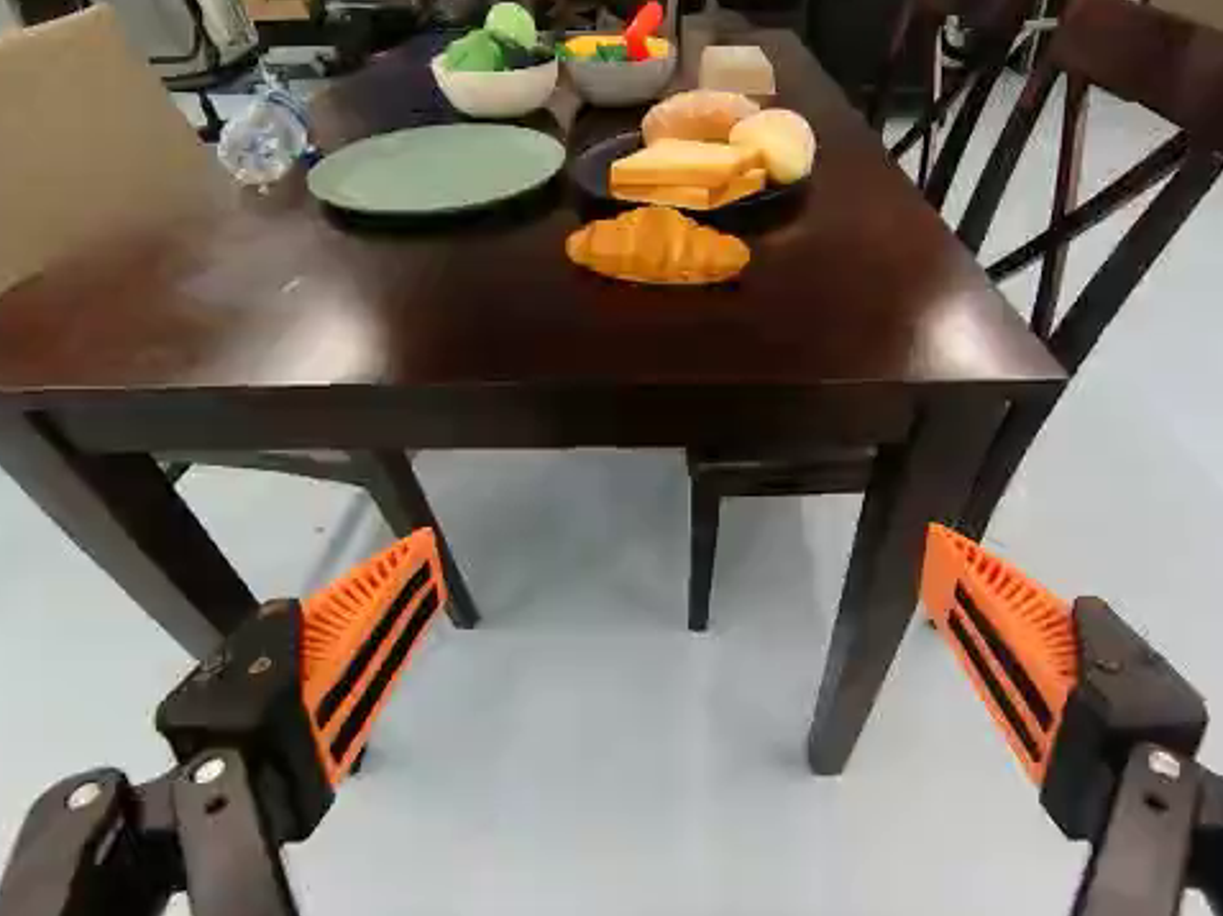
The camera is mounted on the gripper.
In this wrist photo, which way must the green plate @ (428, 170) be shifted sideways to sit at the horizontal centre?
right
With the gripper fingers opening to 0.033 m, is the croissant narrow enough to fit between them? Yes or no?
No
Which way along the image's horizontal axis does the croissant need to go to meet the green plate @ (428, 170)? Reply with left or right.
left
Toward the croissant @ (648, 244), how far does the black plate @ (592, 167) need to go in each camera direction: left/right, up/down, forward/back? Answer in meters. Round it. Count left and up and forward as positive.
-0.07, -0.12, -0.18
